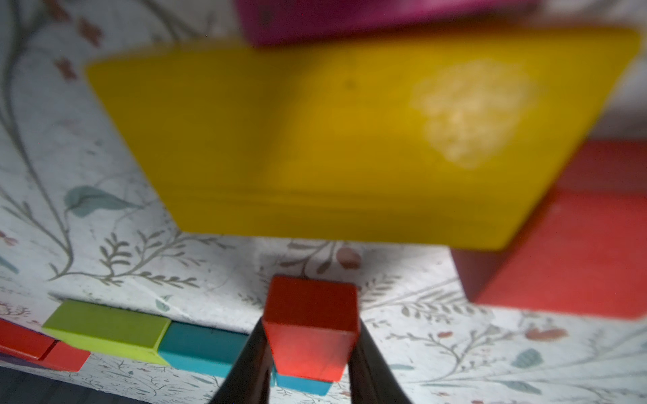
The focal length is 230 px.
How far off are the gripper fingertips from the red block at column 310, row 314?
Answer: The red block at column 310, row 314 is 3.1 centimetres away.
